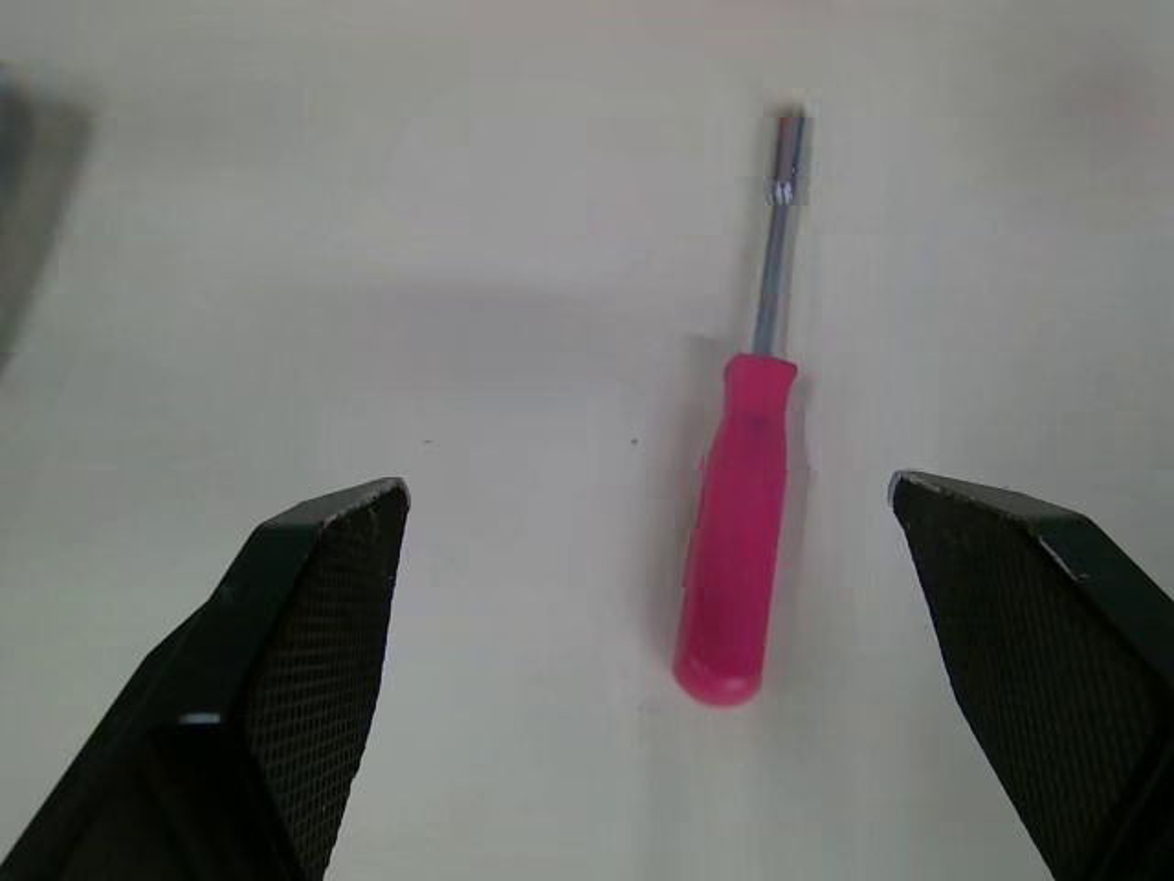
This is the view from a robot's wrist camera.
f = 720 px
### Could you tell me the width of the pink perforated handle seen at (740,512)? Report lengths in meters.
0.020 meters

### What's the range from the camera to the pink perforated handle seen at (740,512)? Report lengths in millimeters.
Estimated at 174 millimeters.

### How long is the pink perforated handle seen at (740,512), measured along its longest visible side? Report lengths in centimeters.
around 8.8 centimeters

